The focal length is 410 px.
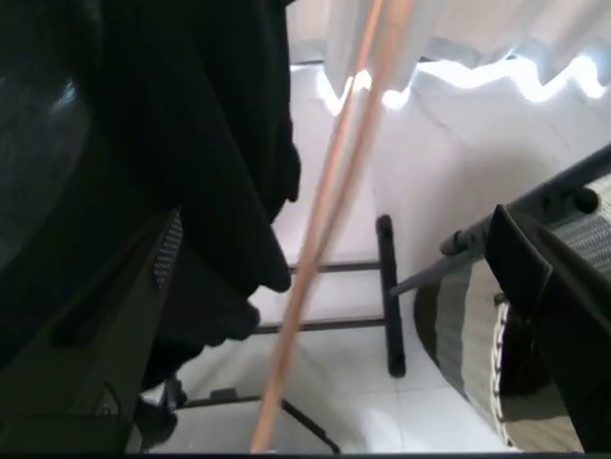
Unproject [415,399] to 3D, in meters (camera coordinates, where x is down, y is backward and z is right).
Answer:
(0.420, -1.009, 0.272)

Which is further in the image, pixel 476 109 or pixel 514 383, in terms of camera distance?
pixel 476 109

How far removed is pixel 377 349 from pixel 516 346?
13.32 inches

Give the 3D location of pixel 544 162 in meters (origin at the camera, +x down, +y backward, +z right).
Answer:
(-0.196, -1.193, 0.699)

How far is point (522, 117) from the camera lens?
48.34 inches

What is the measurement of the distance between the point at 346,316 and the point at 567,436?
52.9 cm

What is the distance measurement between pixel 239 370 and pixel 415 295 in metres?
0.483

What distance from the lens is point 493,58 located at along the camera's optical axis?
1219mm

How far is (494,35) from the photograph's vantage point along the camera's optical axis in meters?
1.119

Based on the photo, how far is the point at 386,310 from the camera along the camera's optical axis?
104.8 cm

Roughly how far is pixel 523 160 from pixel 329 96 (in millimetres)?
599

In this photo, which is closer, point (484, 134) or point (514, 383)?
point (514, 383)

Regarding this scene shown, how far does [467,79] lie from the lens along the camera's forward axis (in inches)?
48.97

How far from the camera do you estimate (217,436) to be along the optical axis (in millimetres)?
929

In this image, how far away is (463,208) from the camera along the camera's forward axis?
1.146 meters

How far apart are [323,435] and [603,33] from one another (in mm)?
1324

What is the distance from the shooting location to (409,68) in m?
1.157

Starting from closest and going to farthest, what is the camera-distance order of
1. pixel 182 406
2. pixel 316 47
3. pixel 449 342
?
pixel 449 342, pixel 182 406, pixel 316 47

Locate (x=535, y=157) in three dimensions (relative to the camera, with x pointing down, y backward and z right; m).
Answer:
(-0.211, -1.197, 0.675)

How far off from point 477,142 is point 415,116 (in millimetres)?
197

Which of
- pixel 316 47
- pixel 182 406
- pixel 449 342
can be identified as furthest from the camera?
pixel 316 47

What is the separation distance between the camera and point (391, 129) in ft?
3.954

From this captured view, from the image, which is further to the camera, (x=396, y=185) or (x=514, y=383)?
(x=396, y=185)
